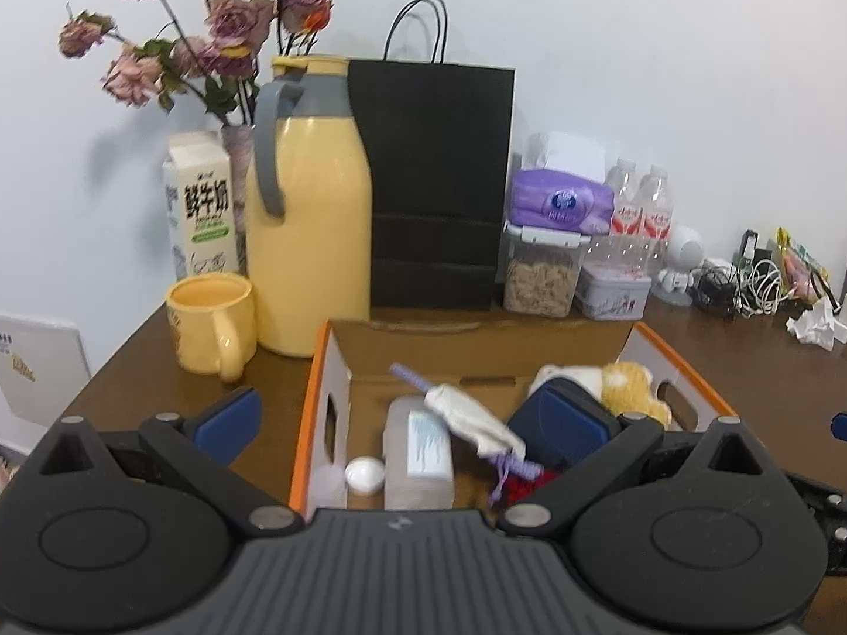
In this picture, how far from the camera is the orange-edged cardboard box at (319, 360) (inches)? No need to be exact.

13 inches

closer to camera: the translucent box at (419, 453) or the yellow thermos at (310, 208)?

The translucent box

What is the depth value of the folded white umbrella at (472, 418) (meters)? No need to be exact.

0.27 meters

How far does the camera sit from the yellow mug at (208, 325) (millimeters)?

390 millimeters

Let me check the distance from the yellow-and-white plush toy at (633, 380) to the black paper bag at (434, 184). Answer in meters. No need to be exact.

0.34 meters

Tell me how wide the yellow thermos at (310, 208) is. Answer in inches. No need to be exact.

5 inches

